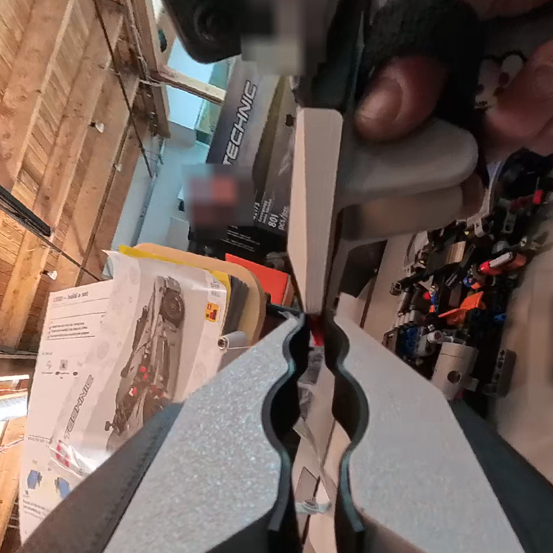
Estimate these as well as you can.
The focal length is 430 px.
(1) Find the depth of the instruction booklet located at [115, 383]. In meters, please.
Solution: 0.475
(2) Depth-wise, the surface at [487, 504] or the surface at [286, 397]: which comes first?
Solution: surface at [487, 504]
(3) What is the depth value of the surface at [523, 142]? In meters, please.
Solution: 0.171
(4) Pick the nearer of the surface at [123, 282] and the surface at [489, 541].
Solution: surface at [489, 541]
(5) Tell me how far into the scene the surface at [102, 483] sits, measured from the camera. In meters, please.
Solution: 0.073
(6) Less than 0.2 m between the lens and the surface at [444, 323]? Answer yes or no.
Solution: No.
